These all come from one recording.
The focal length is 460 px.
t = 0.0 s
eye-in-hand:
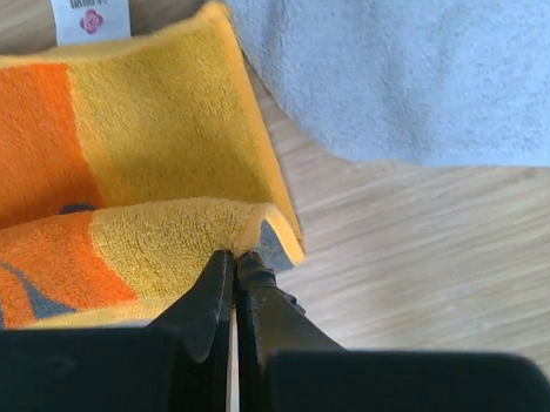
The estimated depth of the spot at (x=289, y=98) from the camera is 18.1 cm.
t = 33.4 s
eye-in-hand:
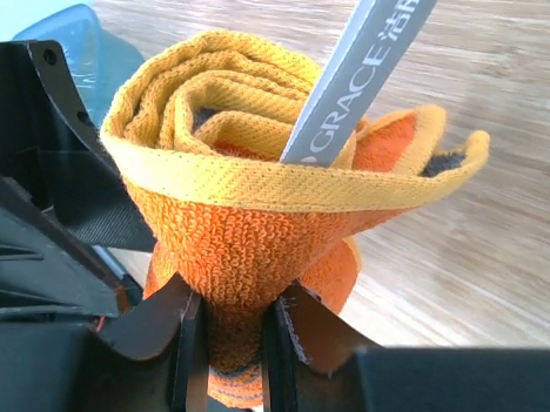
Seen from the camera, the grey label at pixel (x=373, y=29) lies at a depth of 7.5 cm.
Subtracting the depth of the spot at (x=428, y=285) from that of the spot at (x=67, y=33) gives 20.7 cm.
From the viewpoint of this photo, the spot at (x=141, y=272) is 47.7 cm away.
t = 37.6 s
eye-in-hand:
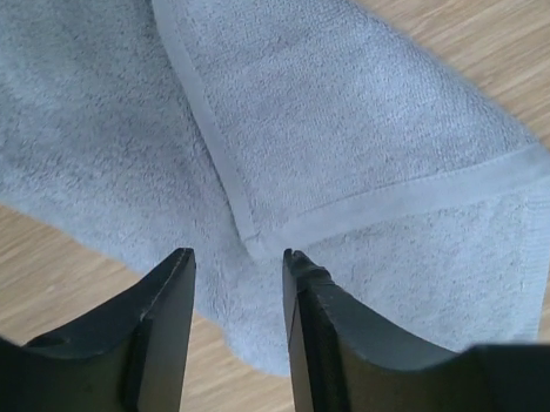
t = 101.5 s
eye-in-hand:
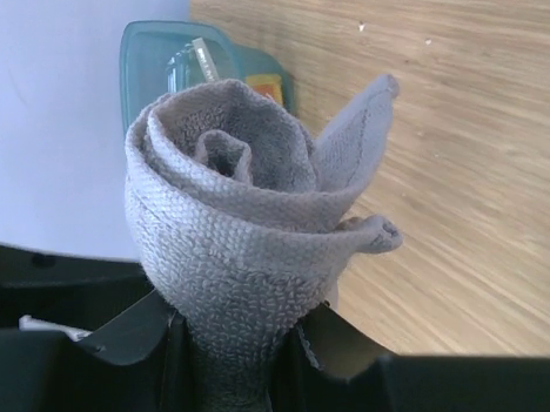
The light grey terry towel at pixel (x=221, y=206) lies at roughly 8.5 cm from the camera.
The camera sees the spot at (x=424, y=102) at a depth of 32.5 cm.
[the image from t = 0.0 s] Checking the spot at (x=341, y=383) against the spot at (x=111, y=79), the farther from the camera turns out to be the spot at (x=111, y=79).
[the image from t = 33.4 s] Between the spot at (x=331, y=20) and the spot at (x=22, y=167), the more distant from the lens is the spot at (x=331, y=20).
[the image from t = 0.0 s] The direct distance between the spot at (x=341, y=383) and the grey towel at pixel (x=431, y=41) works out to 17.6 cm.
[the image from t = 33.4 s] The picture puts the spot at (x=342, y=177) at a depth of 8.0 cm.
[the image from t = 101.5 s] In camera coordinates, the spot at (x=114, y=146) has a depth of 70.2 cm.
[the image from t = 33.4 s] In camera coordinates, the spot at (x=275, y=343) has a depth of 7.5 cm.
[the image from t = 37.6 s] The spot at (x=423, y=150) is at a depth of 19.5 cm.
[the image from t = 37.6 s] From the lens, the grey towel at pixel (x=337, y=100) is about 18.6 cm away.
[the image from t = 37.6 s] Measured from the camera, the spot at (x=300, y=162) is 19.3 cm away.
